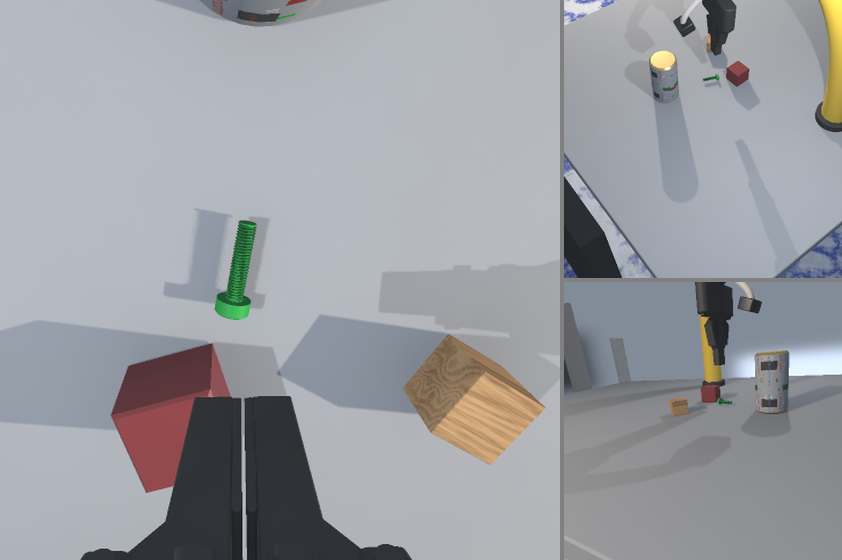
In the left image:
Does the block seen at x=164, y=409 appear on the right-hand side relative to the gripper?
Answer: no
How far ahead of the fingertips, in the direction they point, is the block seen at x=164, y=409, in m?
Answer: The block seen at x=164, y=409 is 0.057 m ahead.
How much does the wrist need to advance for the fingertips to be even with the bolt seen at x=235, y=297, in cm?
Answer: Close to 8.8 cm.
